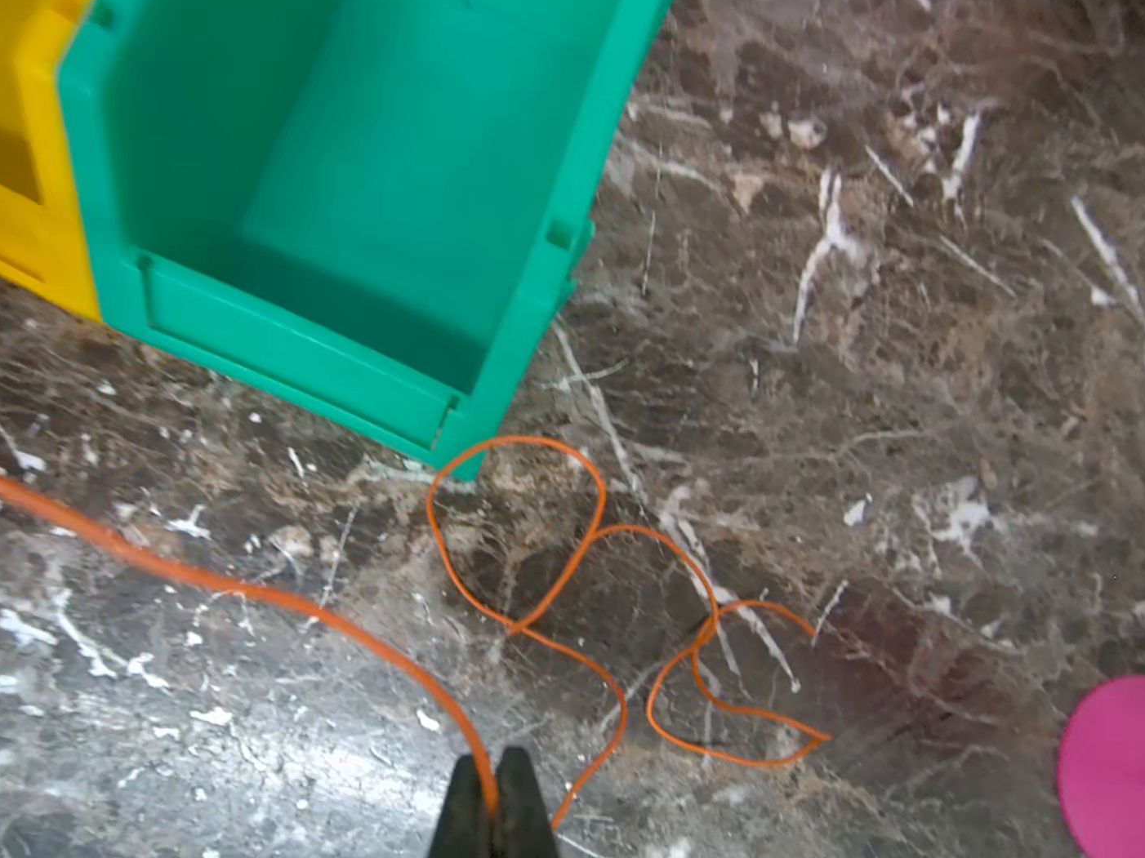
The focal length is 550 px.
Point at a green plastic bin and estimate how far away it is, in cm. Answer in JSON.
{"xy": [340, 151], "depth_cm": 20.2}
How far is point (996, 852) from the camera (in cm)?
21.3
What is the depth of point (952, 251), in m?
0.230
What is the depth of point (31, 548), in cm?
18.7
